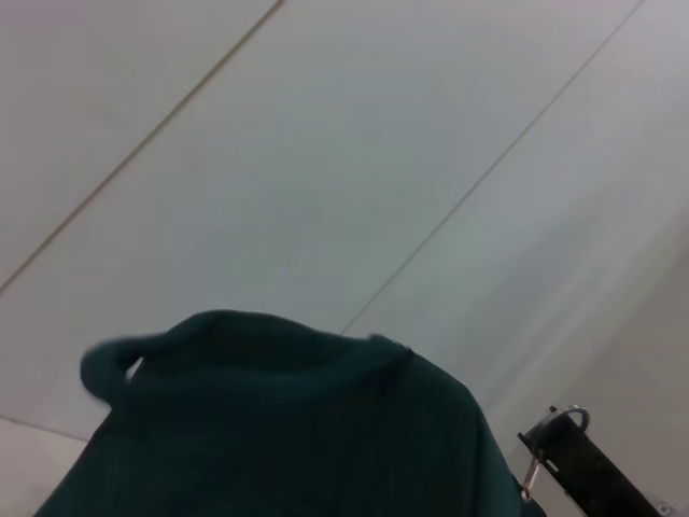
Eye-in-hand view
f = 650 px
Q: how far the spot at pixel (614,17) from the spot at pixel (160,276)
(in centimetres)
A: 56.3 centimetres
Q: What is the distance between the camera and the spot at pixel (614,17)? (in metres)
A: 0.724 metres
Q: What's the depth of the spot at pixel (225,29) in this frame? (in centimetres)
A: 41.9 centimetres
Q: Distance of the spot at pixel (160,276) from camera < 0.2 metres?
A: no
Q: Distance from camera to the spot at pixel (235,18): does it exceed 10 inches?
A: yes
